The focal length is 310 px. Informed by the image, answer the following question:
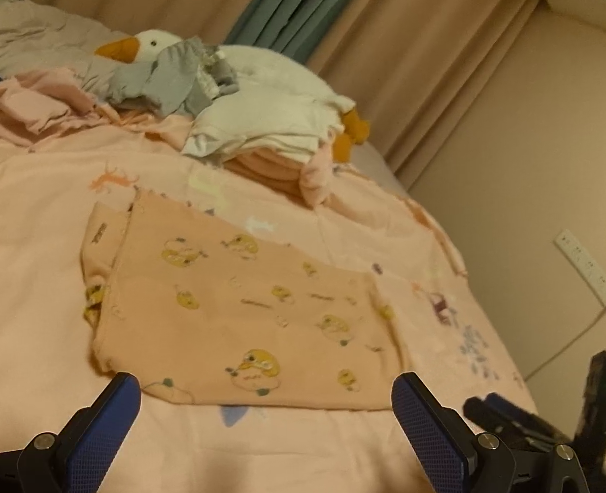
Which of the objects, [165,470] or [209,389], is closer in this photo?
[165,470]

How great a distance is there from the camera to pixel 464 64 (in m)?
1.373

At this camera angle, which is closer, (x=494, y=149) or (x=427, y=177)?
(x=494, y=149)

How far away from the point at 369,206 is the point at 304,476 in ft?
2.114

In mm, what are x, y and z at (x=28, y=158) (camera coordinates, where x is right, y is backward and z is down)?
(-322, -260, -122)

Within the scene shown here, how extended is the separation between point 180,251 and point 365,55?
138.3 centimetres

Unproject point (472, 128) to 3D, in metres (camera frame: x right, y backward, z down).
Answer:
(0.966, -1.511, -0.692)

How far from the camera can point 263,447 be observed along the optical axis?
19.5 centimetres

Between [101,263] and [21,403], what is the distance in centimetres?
13.7

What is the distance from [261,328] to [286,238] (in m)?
0.225

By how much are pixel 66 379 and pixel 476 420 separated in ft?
0.970

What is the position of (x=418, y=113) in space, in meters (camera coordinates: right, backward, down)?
(0.649, -1.549, -0.747)

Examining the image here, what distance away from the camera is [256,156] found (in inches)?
22.05

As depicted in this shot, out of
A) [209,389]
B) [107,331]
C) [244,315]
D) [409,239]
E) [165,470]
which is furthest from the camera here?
[409,239]

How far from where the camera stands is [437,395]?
1.263 ft

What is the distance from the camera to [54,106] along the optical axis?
0.318 meters

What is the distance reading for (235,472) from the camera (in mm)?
167

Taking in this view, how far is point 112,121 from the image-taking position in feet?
1.525

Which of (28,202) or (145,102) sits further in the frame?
(145,102)

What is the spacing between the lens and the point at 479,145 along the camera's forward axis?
1.462m

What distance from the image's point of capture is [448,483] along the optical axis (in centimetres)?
6.1

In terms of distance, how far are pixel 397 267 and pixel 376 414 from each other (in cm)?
43.6

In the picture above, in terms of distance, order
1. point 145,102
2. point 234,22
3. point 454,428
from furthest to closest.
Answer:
1. point 234,22
2. point 145,102
3. point 454,428
